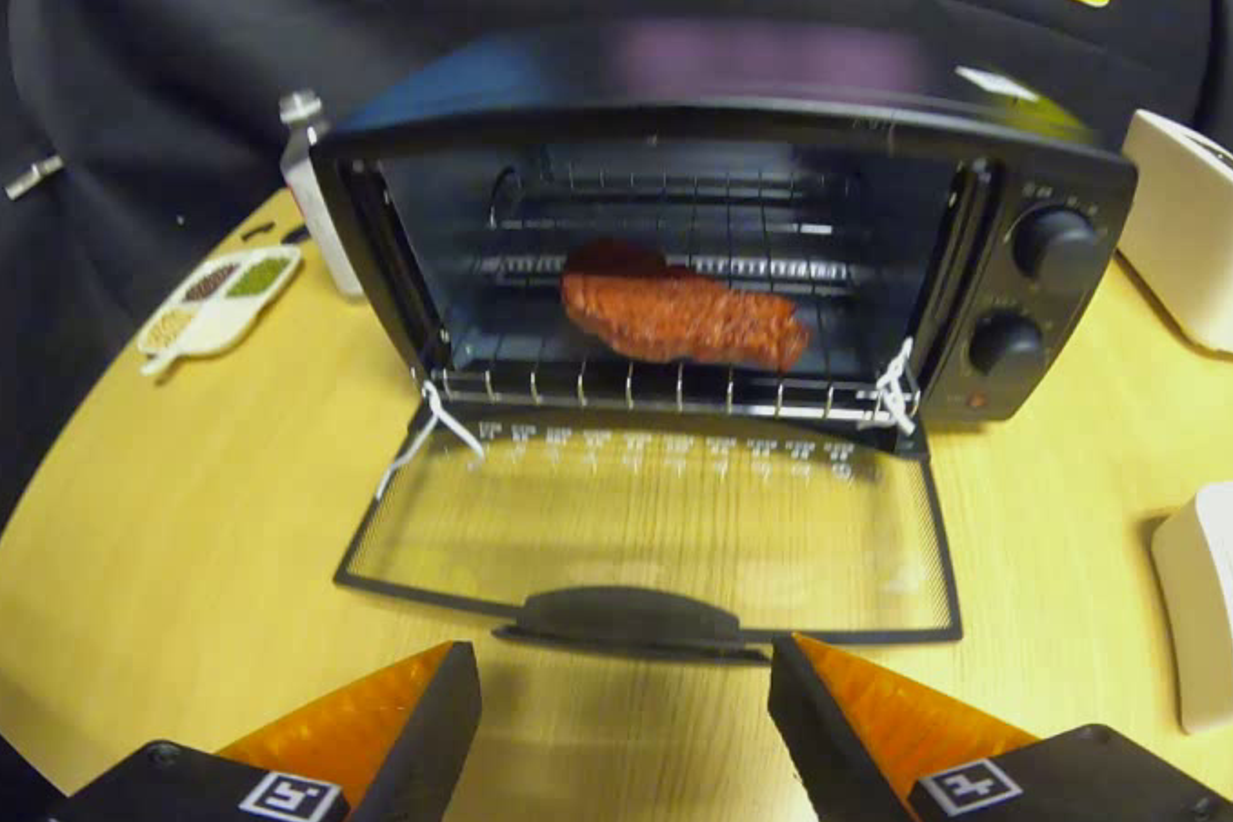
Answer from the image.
- which farther the small divided dish at 219,304 or the wooden table at 160,537: small divided dish
- the steak at 682,315 overall length (cm): 10.6
- viewer distance to the steak at 682,315 (cm): 23.6
- depth of the black toaster oven at 1035,282 (cm): 19.1
